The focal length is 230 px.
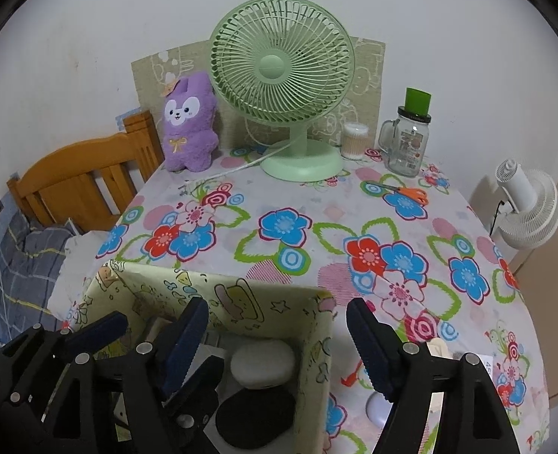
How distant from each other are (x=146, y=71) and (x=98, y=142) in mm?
239

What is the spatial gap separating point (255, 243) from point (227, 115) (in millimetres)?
357

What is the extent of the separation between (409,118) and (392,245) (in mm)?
258

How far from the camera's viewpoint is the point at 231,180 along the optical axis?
1.420 feet

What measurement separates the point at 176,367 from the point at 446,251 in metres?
0.358

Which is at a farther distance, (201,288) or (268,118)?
(268,118)

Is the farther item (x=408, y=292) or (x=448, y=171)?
(x=448, y=171)

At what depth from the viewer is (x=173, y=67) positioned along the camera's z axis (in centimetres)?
40.4

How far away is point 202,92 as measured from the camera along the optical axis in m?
0.405

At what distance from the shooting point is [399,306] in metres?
0.227

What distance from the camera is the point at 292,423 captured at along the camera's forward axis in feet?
0.453

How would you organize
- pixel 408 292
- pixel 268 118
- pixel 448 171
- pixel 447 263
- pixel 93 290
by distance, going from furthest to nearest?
pixel 448 171 → pixel 268 118 → pixel 447 263 → pixel 408 292 → pixel 93 290

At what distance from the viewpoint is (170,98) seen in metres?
0.409

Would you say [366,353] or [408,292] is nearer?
[366,353]

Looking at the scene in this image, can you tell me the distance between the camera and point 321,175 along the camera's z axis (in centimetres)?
41.6

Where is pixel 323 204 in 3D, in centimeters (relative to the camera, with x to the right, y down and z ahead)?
(7.0, -3.6, 36.5)

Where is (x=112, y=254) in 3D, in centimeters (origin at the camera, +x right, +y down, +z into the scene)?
(-26.9, 4.0, 30.1)

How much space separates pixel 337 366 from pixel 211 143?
0.451 m

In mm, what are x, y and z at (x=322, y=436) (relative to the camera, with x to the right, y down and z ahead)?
(22, 103, 78)

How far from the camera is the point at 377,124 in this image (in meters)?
0.497

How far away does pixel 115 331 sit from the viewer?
3.96 inches

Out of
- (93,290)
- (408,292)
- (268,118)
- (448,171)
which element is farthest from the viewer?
(448,171)

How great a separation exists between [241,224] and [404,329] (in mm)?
258
